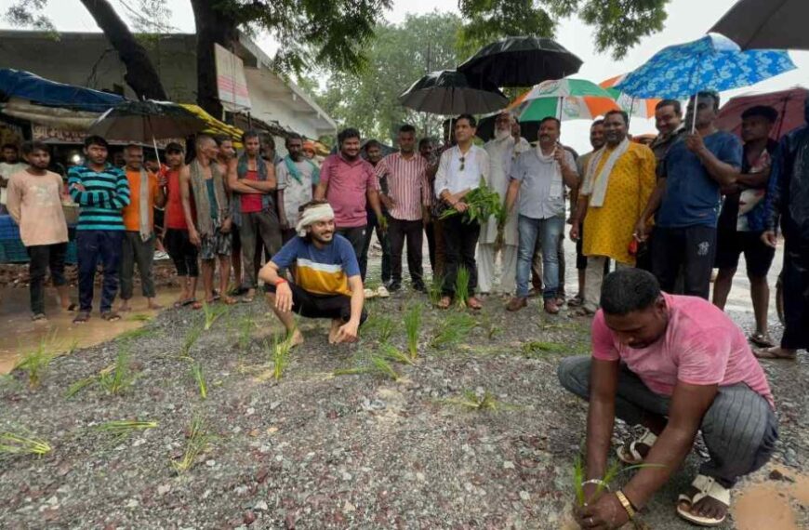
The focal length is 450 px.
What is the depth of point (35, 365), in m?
2.884
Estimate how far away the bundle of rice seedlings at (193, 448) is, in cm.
209.8
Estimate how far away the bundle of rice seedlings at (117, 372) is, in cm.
267.4
